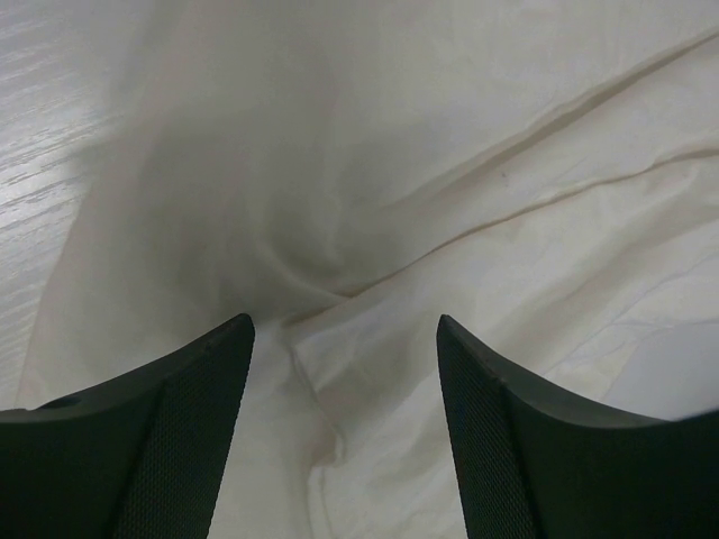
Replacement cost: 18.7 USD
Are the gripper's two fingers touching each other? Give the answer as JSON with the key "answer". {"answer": "no"}
Please identify which of point (288, 194) and the cream cloth at (472, 202) is nearest the camera. point (288, 194)
Let me know the depth of point (672, 261). 272 mm
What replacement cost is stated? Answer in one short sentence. The stated replacement cost is 18.7 USD.
is point (389, 477) behind point (495, 383) depth-wise yes
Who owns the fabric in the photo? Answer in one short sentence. The photo can't tell us who owns the fabric.
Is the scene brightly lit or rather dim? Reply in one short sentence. The scene is rather dim.
